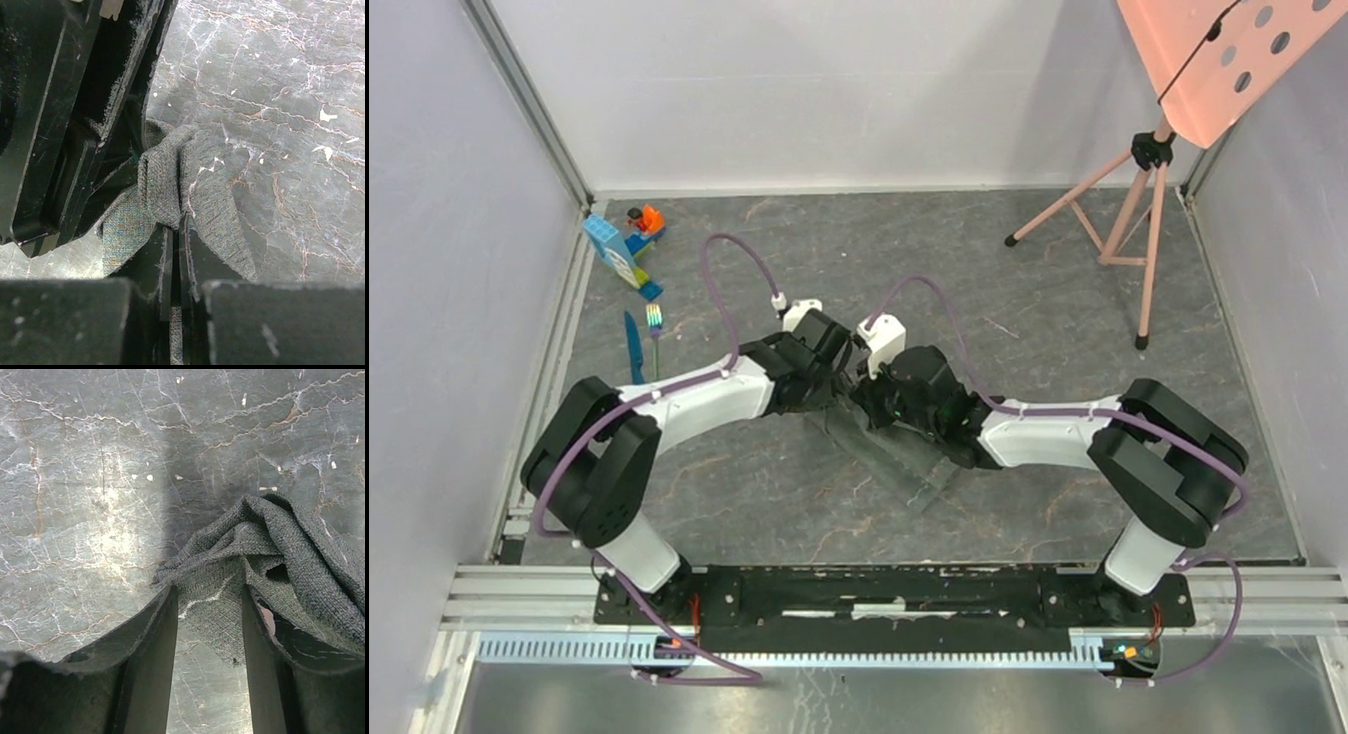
Relative to my fingers, the napkin @ x=311, y=574 is on my right.
